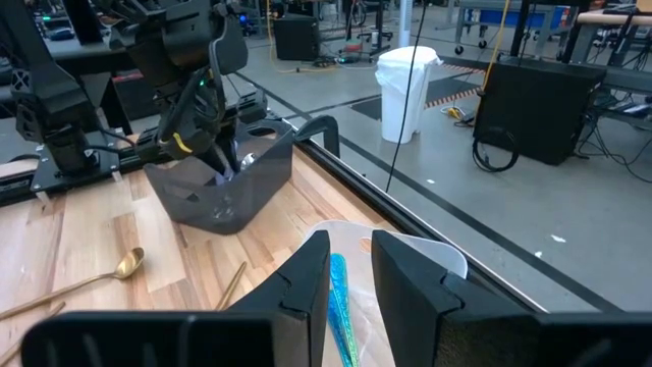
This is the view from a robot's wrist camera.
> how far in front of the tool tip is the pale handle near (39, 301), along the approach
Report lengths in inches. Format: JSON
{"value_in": 8}
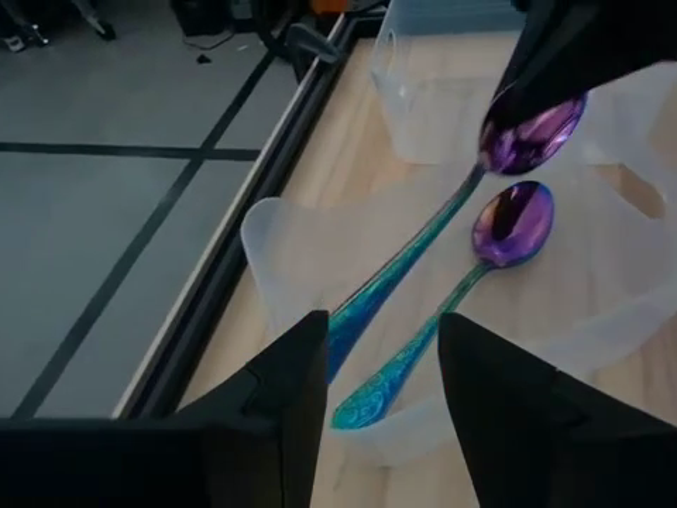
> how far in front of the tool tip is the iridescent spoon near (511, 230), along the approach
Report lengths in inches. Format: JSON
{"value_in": 7}
